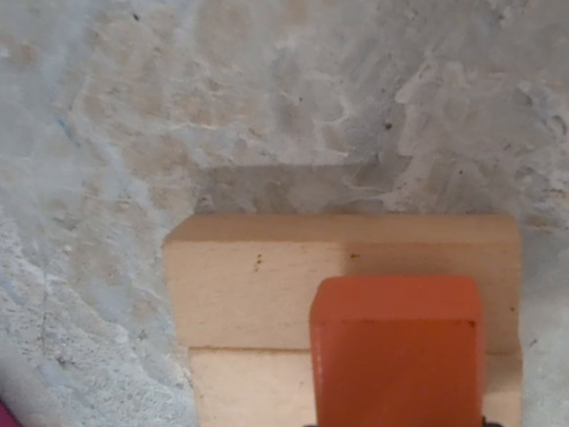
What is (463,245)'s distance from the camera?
0.09m

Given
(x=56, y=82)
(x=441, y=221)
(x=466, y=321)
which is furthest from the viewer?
(x=56, y=82)

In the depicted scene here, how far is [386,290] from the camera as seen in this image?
8.6cm

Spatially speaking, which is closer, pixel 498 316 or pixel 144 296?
pixel 498 316

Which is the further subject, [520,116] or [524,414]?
[524,414]

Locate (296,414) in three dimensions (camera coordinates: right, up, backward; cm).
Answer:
(0.4, -4.3, -11.8)

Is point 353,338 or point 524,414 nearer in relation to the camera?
point 353,338

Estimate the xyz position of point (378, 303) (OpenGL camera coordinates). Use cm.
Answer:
(1.7, -1.5, -8.4)

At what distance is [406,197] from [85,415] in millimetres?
109

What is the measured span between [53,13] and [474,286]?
4.08 inches

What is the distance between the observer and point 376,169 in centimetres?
10.7

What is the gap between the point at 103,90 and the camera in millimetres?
120

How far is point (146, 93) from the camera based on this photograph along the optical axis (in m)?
0.12

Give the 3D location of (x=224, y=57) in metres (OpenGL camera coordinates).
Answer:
(-0.012, 0.032, -0.109)

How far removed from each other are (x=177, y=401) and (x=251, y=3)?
0.327 feet

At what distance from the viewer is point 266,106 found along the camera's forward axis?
110 millimetres

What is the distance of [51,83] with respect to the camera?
123 millimetres

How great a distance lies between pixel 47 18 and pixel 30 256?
56 millimetres

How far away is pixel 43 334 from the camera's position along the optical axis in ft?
0.49

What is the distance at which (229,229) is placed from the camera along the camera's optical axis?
11.2cm

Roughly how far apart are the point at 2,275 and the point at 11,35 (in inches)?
2.27

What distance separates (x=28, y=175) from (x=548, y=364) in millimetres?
133

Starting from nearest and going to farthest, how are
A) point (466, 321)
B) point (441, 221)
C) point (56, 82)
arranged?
point (466, 321), point (441, 221), point (56, 82)
